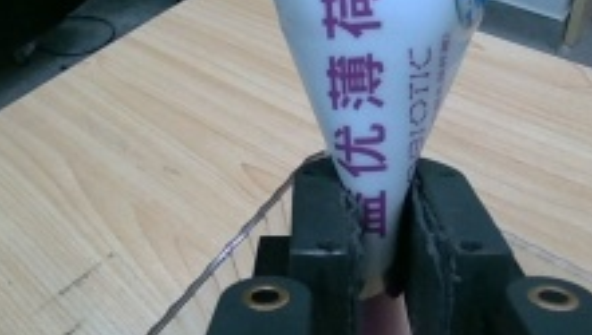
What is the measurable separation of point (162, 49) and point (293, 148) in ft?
0.457

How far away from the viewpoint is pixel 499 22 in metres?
1.421

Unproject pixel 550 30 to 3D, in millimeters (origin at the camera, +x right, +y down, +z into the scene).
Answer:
(604, -324, 1350)

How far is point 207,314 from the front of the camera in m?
0.127

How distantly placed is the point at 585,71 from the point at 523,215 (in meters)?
0.126

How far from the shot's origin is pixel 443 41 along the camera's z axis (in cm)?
8.0

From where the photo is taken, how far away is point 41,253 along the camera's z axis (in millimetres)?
283

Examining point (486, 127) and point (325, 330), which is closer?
point (325, 330)

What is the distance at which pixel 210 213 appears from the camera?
29.1 centimetres

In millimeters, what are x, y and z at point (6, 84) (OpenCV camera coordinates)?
(-725, -209, 1495)

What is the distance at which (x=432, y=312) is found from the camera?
0.266 ft

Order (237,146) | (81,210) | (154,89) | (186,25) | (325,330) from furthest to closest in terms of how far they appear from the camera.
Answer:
(186,25) → (154,89) → (237,146) → (81,210) → (325,330)

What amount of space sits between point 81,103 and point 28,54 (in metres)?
1.349

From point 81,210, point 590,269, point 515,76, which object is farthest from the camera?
point 515,76

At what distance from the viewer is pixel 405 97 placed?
8.3cm

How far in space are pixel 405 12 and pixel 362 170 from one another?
0.025 meters

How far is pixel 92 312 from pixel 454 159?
189 mm

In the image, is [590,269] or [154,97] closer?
[590,269]

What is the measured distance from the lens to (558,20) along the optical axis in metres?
1.323

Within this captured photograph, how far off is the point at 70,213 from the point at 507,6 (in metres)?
1.316

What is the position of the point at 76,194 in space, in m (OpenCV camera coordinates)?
(-0.114, 0.014, 0.309)

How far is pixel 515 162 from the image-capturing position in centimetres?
29.6

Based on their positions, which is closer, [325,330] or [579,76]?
[325,330]
